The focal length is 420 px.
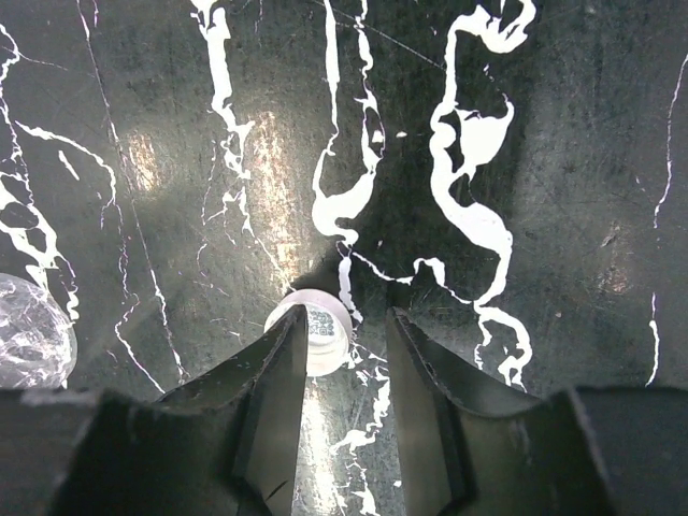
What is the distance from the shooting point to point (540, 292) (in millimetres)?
139

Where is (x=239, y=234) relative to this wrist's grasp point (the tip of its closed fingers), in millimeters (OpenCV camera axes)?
(-37, -29, 1)

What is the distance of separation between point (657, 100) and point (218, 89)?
126 millimetres

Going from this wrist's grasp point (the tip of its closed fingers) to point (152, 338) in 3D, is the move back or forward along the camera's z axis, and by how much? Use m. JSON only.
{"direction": "forward", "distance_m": 0.027}

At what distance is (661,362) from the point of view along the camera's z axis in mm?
142

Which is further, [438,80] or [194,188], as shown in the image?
[194,188]

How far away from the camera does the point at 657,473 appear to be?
0.098ft

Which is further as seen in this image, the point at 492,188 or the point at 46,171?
the point at 46,171

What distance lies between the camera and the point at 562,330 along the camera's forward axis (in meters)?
0.143

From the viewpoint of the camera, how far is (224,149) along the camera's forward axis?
0.138m

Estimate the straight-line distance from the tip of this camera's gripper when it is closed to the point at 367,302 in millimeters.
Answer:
10

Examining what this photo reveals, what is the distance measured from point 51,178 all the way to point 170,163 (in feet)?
0.165

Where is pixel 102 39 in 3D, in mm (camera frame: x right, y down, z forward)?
(-77, -70, 131)

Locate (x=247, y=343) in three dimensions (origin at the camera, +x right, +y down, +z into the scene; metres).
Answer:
(-0.040, 0.032, 0.168)

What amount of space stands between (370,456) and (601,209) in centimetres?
13.3

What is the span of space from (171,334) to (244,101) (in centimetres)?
10.0

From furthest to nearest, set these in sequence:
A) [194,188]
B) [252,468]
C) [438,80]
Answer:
[194,188] → [438,80] → [252,468]

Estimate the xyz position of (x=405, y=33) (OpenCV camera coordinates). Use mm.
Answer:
(16, -63, 116)

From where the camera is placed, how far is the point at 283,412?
10.0cm

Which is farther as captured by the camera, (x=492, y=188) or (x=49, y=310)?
(x=49, y=310)

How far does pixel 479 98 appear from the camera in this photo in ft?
0.391

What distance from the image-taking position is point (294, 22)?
0.392ft

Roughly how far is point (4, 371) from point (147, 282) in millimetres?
103

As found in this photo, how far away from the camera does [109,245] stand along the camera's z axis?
0.161 metres

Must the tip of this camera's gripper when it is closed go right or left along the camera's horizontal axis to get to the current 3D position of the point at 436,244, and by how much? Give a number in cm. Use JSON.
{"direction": "right", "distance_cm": 3.1}

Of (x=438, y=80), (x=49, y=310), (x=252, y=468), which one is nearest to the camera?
(x=252, y=468)
